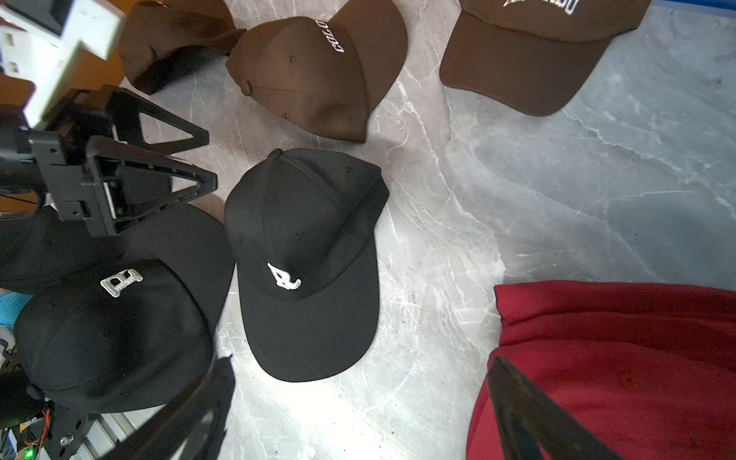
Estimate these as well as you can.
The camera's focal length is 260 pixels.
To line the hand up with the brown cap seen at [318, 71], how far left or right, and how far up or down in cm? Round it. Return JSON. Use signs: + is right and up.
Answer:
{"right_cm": -5, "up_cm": 10}
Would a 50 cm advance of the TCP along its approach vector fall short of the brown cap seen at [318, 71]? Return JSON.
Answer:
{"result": false}
